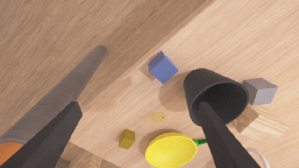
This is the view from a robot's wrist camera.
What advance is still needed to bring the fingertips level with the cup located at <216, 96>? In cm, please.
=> Approximately 12.0 cm.
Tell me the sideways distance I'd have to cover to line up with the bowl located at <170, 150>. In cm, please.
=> Just about 6.5 cm to the right.
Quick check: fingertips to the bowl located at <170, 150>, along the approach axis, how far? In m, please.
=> Around 0.127 m to go.
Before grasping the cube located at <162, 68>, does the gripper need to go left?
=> No.
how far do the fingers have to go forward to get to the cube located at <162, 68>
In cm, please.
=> Still 10.3 cm.
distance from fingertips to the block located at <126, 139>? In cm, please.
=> I estimate 20.9 cm.
